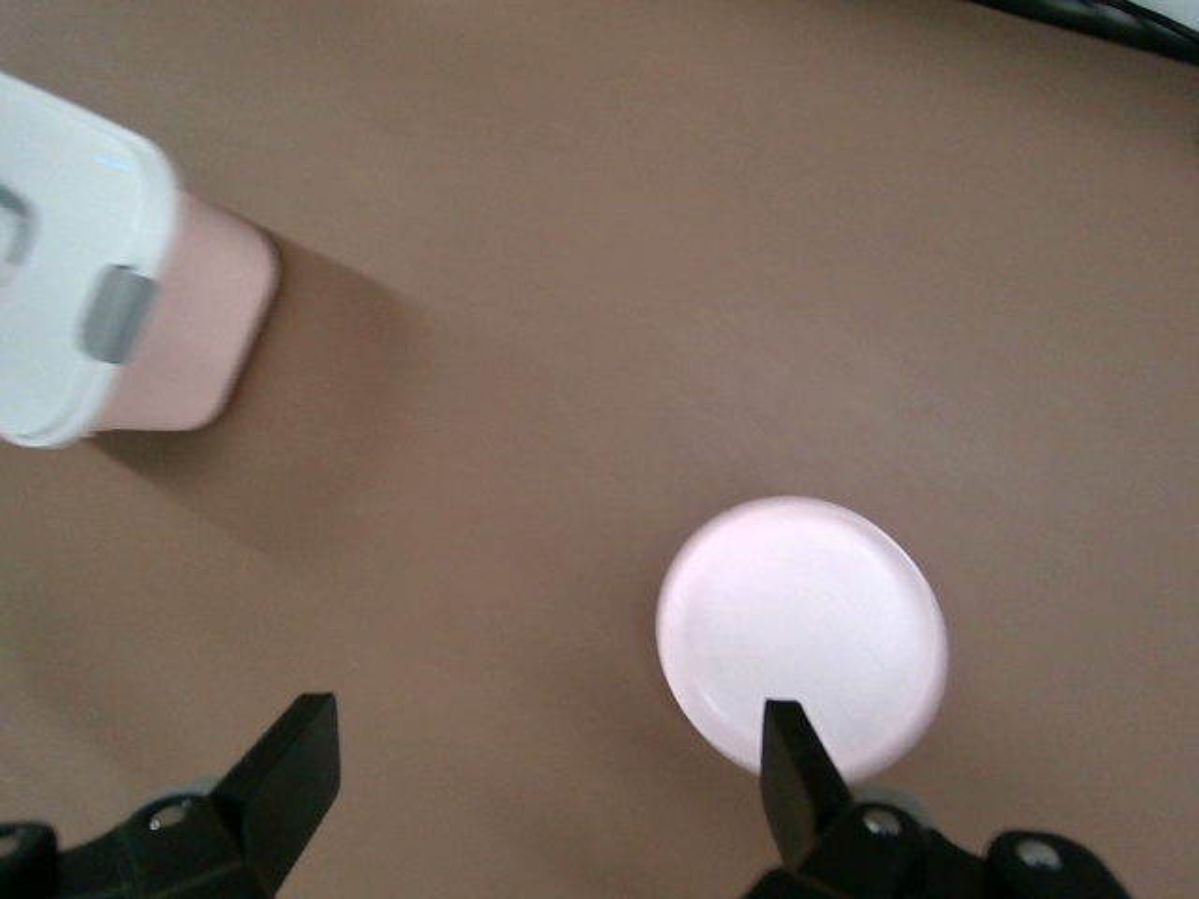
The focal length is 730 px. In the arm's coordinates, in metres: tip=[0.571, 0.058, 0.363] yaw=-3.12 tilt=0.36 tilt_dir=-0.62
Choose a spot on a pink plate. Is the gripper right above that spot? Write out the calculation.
Pink plate: at (804, 635)
Spot straight below the gripper: (734, 583)
Error right in the picture ≈ 0.046 m
Error up in the picture ≈ -0.035 m
Picture right, in the arm's axes = (cos(yaw), sin(yaw)) = (cos(-3.12), sin(-3.12)) = (-1.000, -0.022)
Picture up, in the arm's axes = (-sin(yaw), cos(yaw)) = (0.022, -1.000)
Move = error right × picture right + error up × picture up = 0.046 × (-1.000, -0.022) + (-0.035) × (0.022, -1.000) = (-0.047, 0.034) m
Target = tip + move = (0.571, 0.058) + (-0.047, 0.034) = (0.524, 0.092) m
Distance to move = √((-0.047)² + 0.034²) = 0.058 m
Lined up (within 0.02 m)? 0.058 ≥ 0.02, so no
